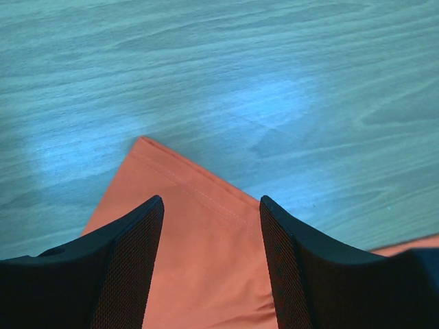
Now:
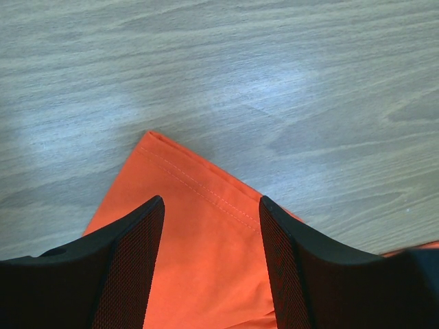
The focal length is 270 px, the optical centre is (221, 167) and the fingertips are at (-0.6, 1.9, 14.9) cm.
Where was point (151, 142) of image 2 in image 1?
[143, 147]
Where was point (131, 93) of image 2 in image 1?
[125, 104]
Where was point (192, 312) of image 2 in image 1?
[185, 308]
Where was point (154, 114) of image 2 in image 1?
[146, 122]
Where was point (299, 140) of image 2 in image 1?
[279, 143]
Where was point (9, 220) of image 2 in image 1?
[16, 219]
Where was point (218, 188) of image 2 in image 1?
[206, 189]
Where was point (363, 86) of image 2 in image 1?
[335, 93]
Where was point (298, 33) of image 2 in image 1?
[273, 48]
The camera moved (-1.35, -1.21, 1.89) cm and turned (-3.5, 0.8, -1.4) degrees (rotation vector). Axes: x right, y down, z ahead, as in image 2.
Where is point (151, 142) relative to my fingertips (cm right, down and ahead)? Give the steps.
Same point in image 1: (143, 147)
Lens distortion: small
Corrected for the turn = (143, 147) rotated by (3.5, -0.8, 1.4) degrees = (139, 128)
Disparity in y = 128 - 142 = -14 px
Pixels from centre = 128 - 167 = -39 px
Depth = (focal length * move down - pixels from centre * move ahead) / disparity = (270 * (-1.21) - (-39) * 1.89) / (-14) = (-326.7 - (-73.71)) / (-14) = -252.99 / (-14) = 18.1 cm
Right of the camera = (x - centre x) * depth / focal length = (151 - 221) * 18.1 / 270 = -4.7 cm
Down from the camera = (y - centre y) * depth / focal length = (142 - 167) * 18.1 / 270 = -1.7 cm
From the fingertips = (right, down, depth) - fingertips = (-4.7, -1.7, 18.1) - (-0.6, 1.9, 14.9) = (-4.1, -3.6, 3.2) cm
Between the fingers? no
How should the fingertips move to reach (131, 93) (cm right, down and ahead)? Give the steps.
Same point in image 1: (125, 104)
Lens distortion: small
Corrected for the turn = (125, 104) rotated by (3.5, -0.8, 1.4) degrees = (121, 84)
Disparity in x = 121 - 131 = -10 px
Pixels from centre = 121 - 221 = -100 px
Depth = (focal length * move right - pixels from centre * move ahead) / disparity = (270 * (-1.35) - (-100) * 1.89) / (-10) = (-364.5 - (-189)) / (-10) = -175.5 / (-10) = 17.6 cm
Right of the camera = (x - centre x) * depth / focal length = (131 - 221) * 17.6 / 270 = -5.9 cm
Down from the camera = (y - centre y) * depth / focal length = (93 - 167) * 17.6 / 270 = -4.8 cm
From the fingertips = (right, down, depth) - fingertips = (-5.9, -4.8, 17.6) - (-0.6, 1.9, 14.9) = (-5.3, -6.7, 2.7) cm
Between the fingers? no
